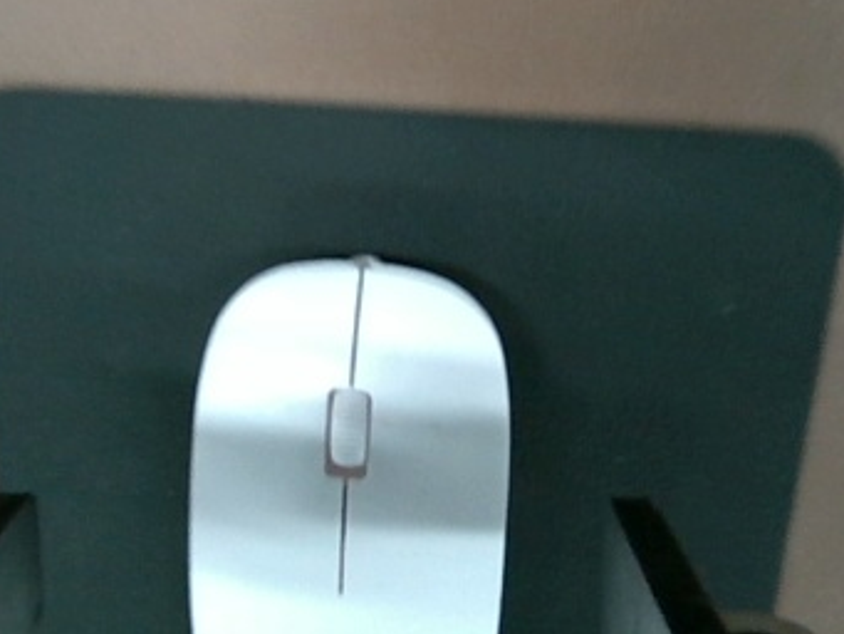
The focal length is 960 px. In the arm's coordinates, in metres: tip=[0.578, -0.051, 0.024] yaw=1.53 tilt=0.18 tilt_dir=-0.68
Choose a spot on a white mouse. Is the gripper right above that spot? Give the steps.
White mouse: pixel (352, 513)
Where the gripper would land: (329, 523)
Error right in the image: about 0.005 m
Error up in the image: about 0.002 m
Image right, in the arm's axes = (cos(yaw), sin(yaw)) = (cos(1.53), sin(1.53)) = (0.041, 0.999)
Image up, in the arm's axes = (-sin(yaw), cos(yaw)) = (-0.999, 0.041)
Move = error right * image right + error up * image up = 0.005 * (0.041, 0.999) + 0.002 * (-0.999, 0.041) = (-0.002, 0.005) m
Goal = tip + move = (0.578, -0.051) + (-0.002, 0.005) = (0.576, -0.046) m
Distance to move = sqrt((-0.002)^2 + 0.005^2) = 0.005 m
Lined up (within 0.02 m)? 0.005 < 0.02, so yes
